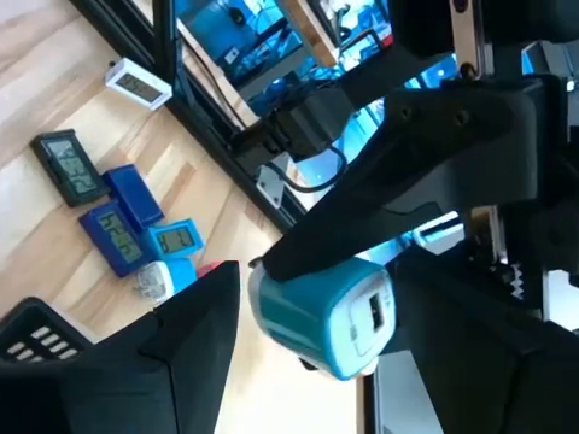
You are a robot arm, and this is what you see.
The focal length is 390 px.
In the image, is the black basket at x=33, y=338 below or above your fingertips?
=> below
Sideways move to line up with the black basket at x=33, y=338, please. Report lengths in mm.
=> 163 mm left
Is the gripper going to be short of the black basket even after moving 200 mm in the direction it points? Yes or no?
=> no
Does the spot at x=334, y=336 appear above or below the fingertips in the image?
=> below
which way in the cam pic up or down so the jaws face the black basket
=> down
